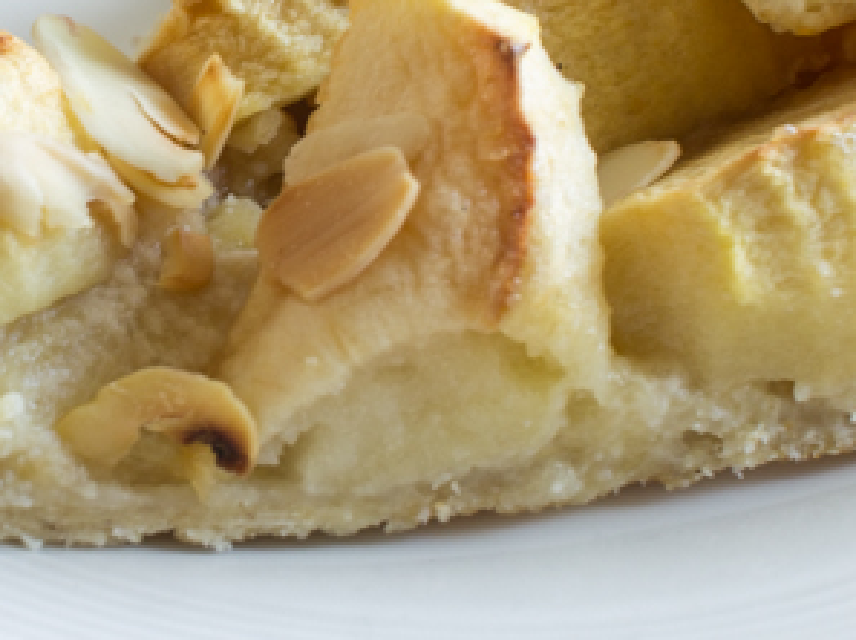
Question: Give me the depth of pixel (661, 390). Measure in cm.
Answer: 21.6 centimetres

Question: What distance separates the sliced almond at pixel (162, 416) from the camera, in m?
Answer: 0.212 metres

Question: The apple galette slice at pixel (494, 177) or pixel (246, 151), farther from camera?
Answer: pixel (246, 151)

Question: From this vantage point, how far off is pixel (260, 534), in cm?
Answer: 21.4 centimetres

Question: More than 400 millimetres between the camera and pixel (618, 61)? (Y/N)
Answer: N

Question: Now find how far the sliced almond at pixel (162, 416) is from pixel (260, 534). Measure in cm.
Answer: 1.3 centimetres

